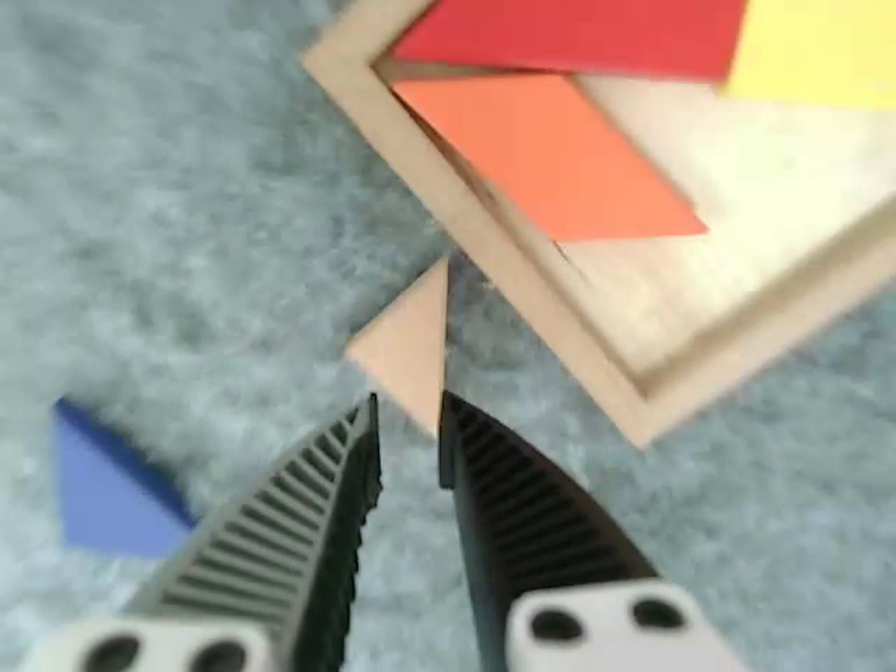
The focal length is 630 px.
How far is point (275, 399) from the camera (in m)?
0.167
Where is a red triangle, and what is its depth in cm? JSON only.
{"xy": [588, 30], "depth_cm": 12.4}
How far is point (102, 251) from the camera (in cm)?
15.2
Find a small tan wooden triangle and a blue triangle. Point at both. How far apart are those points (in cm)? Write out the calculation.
Small tan wooden triangle: at (405, 347), depth ≈ 14.9 cm
Blue triangle: at (97, 483), depth ≈ 16.4 cm
Gap across the image ≈ 8.8 cm
Depth gap = 16.4 - 14.9 = 1.5 cm
Distance = √(gap across the image² + depth gap²) = √(8.8² + 1.5²) = 8.9 cm
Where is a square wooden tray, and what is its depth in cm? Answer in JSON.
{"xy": [560, 301], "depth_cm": 15.3}
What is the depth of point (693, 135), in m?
0.140
